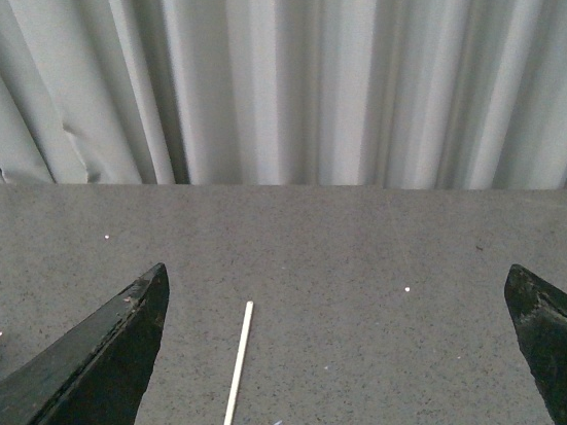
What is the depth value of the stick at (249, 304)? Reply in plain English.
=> Its depth is about 18.2 inches.
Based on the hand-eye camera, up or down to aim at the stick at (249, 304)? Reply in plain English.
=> Down.
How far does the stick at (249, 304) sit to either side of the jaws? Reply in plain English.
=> Around 2.4 inches to the left.
